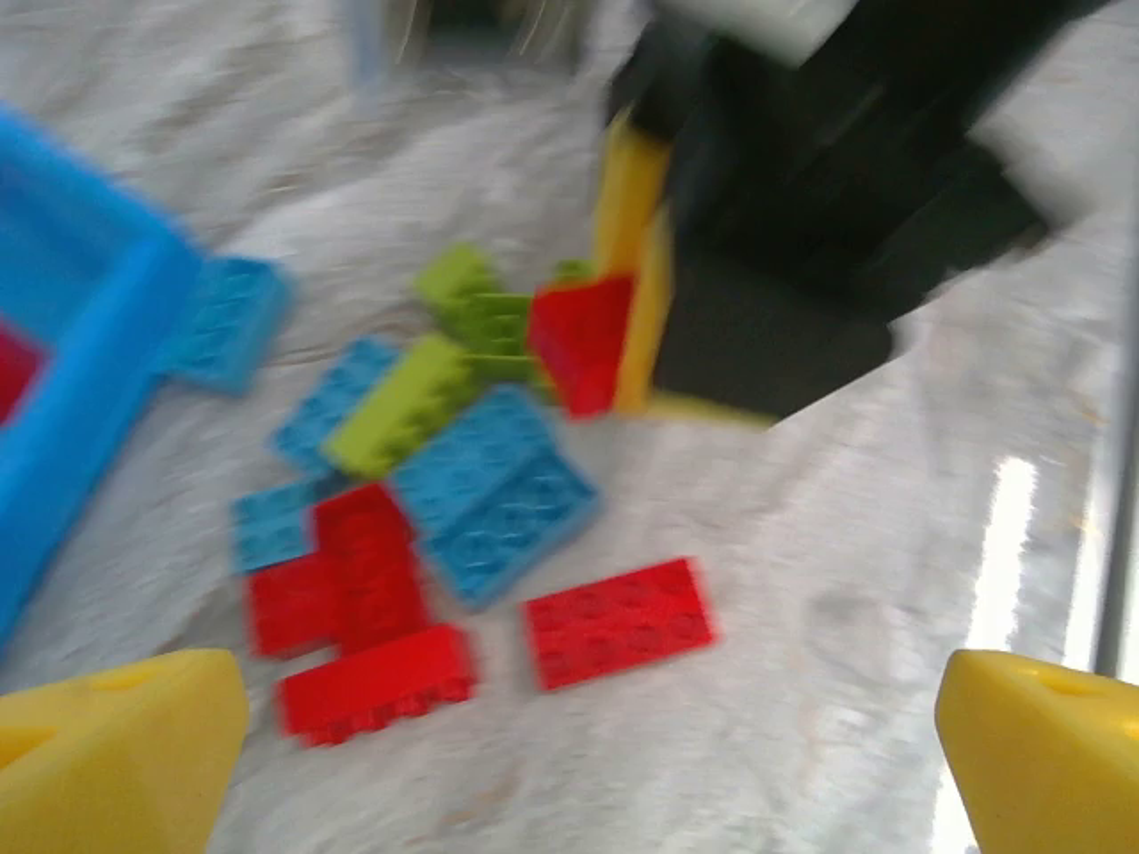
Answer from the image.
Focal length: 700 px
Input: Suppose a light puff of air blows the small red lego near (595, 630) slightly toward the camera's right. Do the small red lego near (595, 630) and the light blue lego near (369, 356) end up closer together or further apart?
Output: further apart
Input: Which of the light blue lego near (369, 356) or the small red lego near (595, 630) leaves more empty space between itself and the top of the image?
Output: the small red lego
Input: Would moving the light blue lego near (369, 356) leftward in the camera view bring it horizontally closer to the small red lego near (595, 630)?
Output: no
